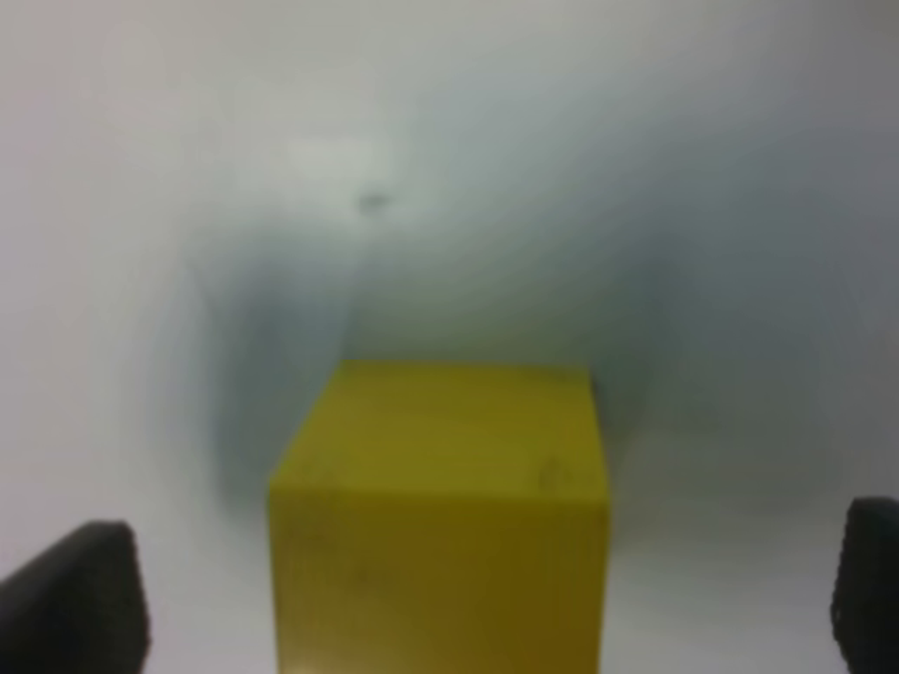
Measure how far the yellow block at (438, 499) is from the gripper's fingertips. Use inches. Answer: The fingertips are 0.9 inches from the yellow block at (438, 499).
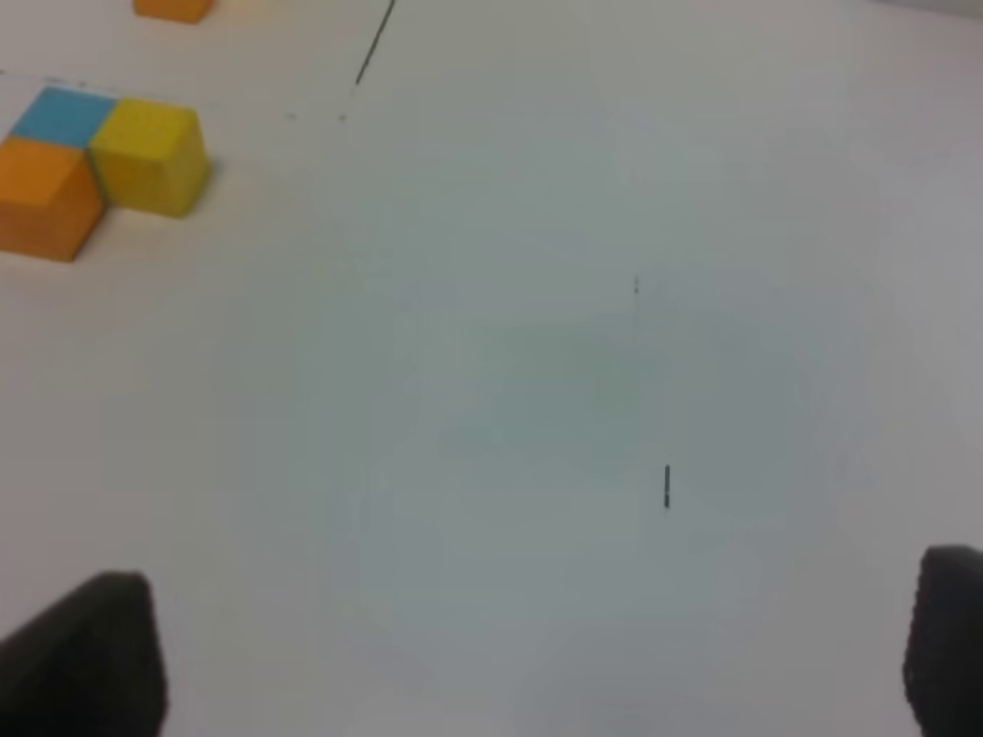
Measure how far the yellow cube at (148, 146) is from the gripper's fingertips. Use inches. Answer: The fingertips are 16.7 inches from the yellow cube at (148, 146).
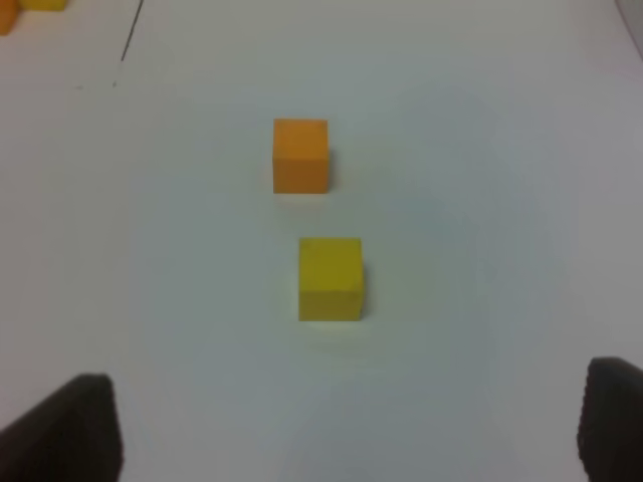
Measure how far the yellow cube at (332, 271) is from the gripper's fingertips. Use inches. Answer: The fingertips are 10.4 inches from the yellow cube at (332, 271).
